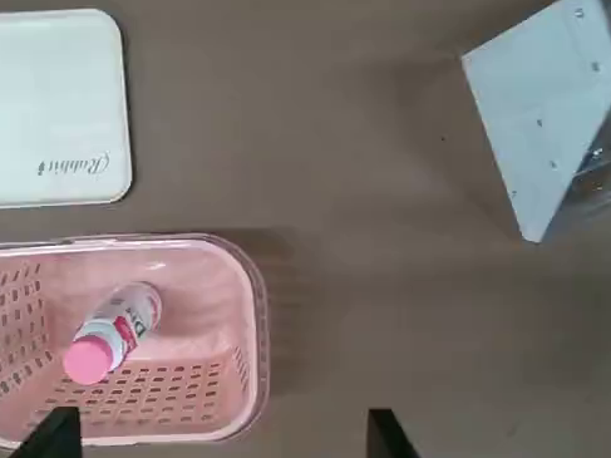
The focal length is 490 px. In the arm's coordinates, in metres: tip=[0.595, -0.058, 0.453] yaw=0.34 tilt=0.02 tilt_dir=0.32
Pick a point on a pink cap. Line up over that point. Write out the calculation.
Pink cap: pixel (88, 358)
Where the gripper would land: (243, 275)
Error right in the image: about -0.133 m
Error up in the image: about -0.067 m
Image right, in the arm's axes = (cos(yaw), sin(yaw)) = (cos(0.34), sin(0.34)) = (0.943, 0.333)
Image up, in the arm's axes = (-sin(yaw), cos(yaw)) = (-0.333, 0.943)
Move = error right * image right + error up * image up = -0.133 * (0.943, 0.333) + (-0.067) * (-0.333, 0.943) = (-0.103, -0.107) m
Target = tip + move = (0.595, -0.058) + (-0.103, -0.107) = (0.492, -0.165) m
Distance to move = sqrt((-0.103)^2 + (-0.107)^2) = 0.149 m
Already lined up (within 0.02 m)? 0.149 >= 0.02, so no
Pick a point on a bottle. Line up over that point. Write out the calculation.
Bottle: pixel (113, 331)
Where the gripper would land: (243, 275)
Error right in the image: about -0.119 m
Error up in the image: about -0.052 m
Image right, in the arm's axes = (cos(yaw), sin(yaw)) = (cos(0.34), sin(0.34)) = (0.943, 0.333)
Image up, in the arm's axes = (-sin(yaw), cos(yaw)) = (-0.333, 0.943)
Move = error right * image right + error up * image up = -0.119 * (0.943, 0.333) + (-0.052) * (-0.333, 0.943) = (-0.095, -0.089) m
Target = tip + move = (0.595, -0.058) + (-0.095, -0.089) = (0.500, -0.147) m
Distance to move = sqrt((-0.095)^2 + (-0.089)^2) = 0.130 m
Already lined up (within 0.02 m)? 0.130 >= 0.02, so no
